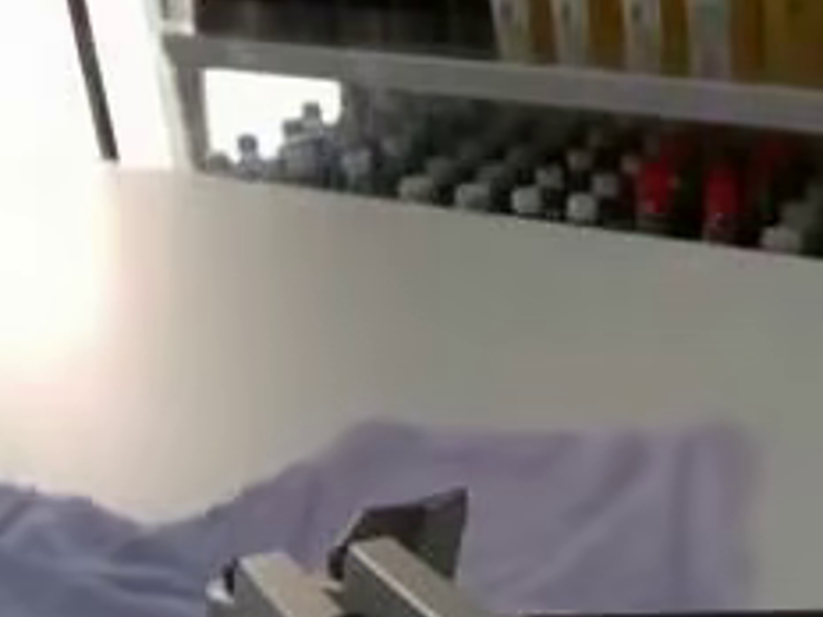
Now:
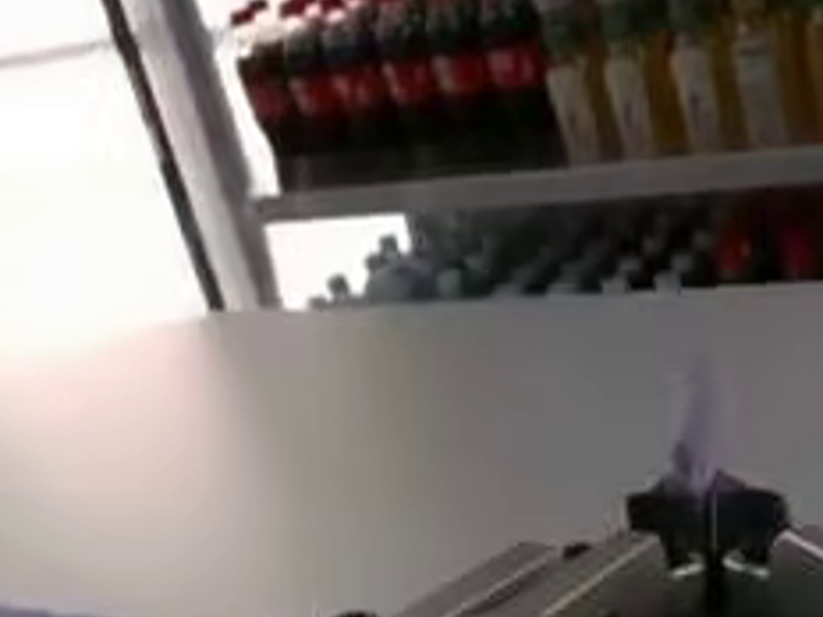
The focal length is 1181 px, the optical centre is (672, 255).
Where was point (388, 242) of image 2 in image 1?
[311, 109]
